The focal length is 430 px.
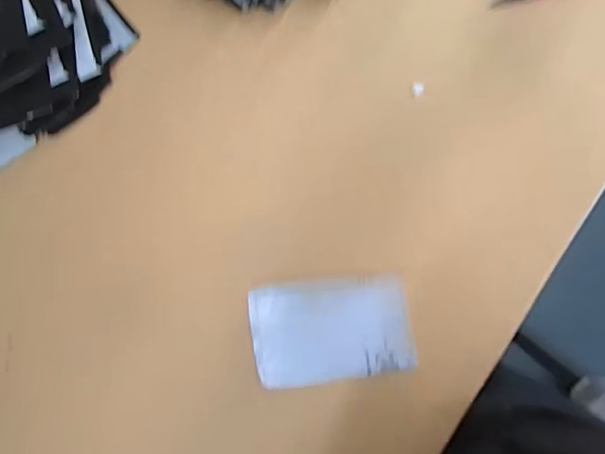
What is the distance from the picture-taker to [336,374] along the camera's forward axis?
533 mm

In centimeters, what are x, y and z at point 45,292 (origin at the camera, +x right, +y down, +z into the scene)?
(-34.6, 8.7, 55.3)

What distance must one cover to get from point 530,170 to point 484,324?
7.06 inches

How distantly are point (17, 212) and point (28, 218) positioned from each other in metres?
0.016

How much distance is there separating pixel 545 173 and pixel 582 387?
0.433 meters

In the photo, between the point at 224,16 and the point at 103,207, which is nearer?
the point at 224,16

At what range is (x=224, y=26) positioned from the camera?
50.6 centimetres

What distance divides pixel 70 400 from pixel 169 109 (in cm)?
41.1

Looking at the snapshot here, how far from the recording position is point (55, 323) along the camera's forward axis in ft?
1.836

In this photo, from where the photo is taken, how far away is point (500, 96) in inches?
20.62

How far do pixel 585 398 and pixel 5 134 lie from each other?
921mm

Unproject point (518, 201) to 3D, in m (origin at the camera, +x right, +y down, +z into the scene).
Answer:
(0.238, -0.035, 0.538)

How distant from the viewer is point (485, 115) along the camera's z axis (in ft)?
1.733

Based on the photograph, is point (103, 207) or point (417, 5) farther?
point (103, 207)

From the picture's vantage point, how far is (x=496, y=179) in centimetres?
53.8

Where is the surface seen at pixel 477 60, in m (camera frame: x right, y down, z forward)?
(0.197, -0.196, 0.517)

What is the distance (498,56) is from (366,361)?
1.237 ft

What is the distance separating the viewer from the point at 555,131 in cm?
52.6

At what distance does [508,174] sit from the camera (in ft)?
1.761

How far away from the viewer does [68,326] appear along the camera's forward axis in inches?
22.41
